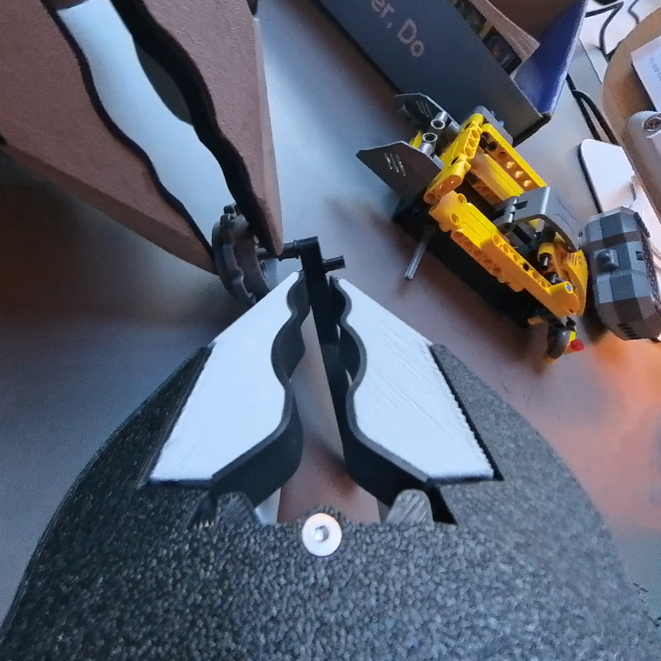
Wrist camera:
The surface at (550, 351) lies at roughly 0.224 metres from the camera.
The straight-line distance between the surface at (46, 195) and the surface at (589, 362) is 0.352 metres.
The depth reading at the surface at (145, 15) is 0.072 metres.
